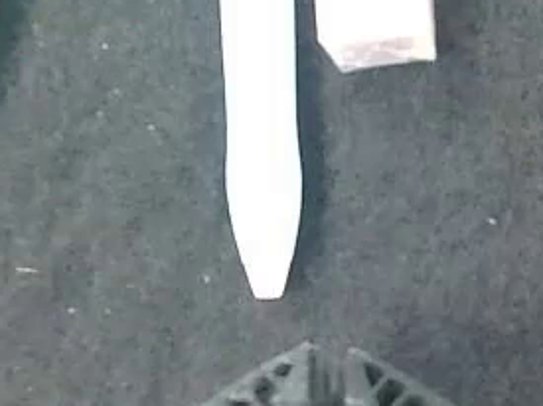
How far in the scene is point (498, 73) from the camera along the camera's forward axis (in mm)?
143

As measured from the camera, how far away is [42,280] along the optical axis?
0.497 ft

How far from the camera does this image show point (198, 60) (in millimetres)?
152

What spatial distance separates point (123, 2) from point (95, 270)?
0.147 feet

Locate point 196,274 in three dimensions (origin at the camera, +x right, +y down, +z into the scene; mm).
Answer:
(-12, 12, 147)

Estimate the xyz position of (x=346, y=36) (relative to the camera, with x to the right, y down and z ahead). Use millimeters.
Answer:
(12, -26, 143)

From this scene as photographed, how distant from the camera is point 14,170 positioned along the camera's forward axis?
155 millimetres

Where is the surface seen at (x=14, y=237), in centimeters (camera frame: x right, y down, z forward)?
(-4.1, 0.6, 15.3)

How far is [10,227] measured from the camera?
0.503 feet

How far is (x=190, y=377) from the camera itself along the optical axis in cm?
14.5

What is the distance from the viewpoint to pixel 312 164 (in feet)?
0.482

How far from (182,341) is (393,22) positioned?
2.40 inches

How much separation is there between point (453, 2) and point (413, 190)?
0.032m

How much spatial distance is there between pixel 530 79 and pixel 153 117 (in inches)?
2.44

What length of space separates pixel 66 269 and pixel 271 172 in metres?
0.037

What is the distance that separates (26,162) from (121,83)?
0.020 metres

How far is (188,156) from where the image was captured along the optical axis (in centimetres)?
15.0

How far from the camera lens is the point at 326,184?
0.146m
